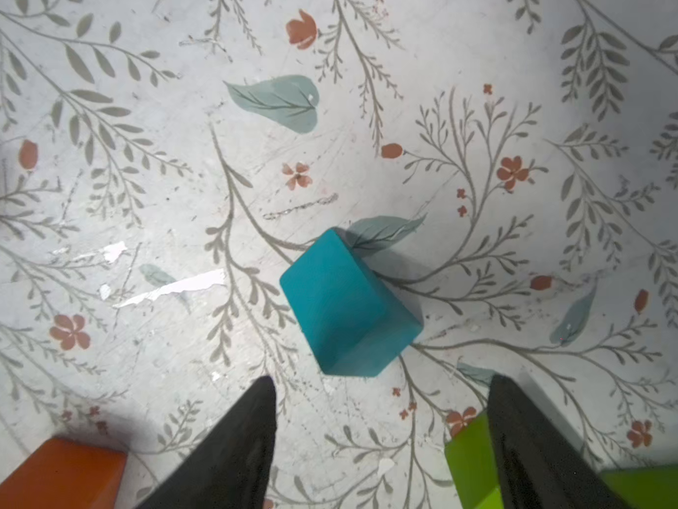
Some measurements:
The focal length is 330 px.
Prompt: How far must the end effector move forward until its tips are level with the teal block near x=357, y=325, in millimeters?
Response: 19 mm

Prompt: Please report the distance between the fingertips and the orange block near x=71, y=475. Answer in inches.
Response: 4.9 in

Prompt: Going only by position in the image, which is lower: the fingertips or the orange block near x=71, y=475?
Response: the orange block near x=71, y=475

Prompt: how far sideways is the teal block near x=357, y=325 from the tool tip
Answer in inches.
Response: 0.4 in to the left

